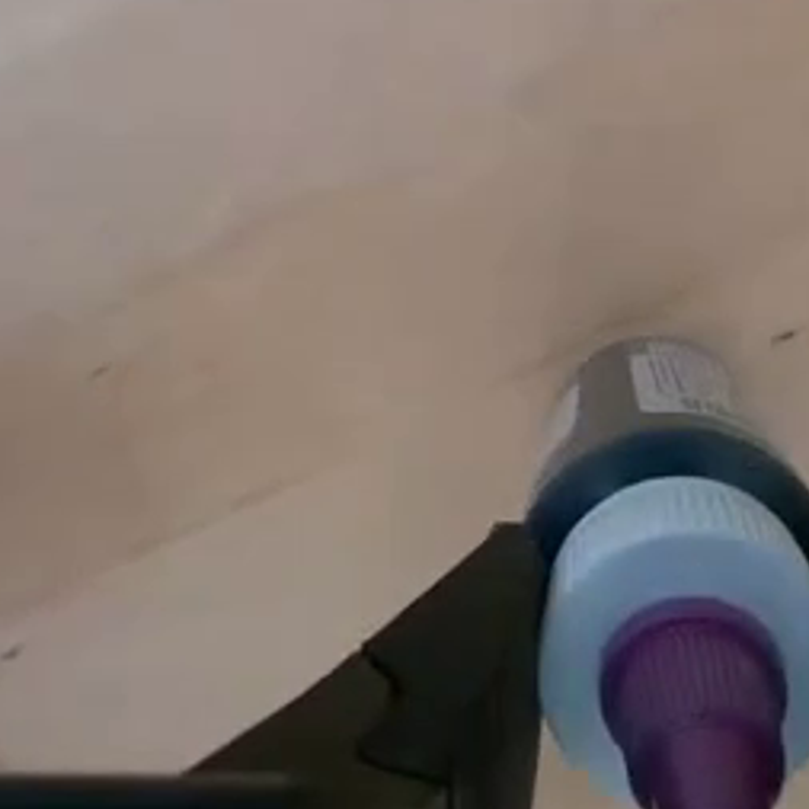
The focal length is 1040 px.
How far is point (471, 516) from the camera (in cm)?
20.1
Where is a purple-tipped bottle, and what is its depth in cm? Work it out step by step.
Position in the image: (689, 666)
Opposite edges: (618, 745), (781, 745)
Size in the image = 781 − 618 = 163 px
Physical size ≈ 1.2 cm
Distance from the camera = focal length × physical size / size in the image = 1040 × 1.2 / 163 = 7.7 cm
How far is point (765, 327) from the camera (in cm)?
18.9
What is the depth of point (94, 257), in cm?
19.7
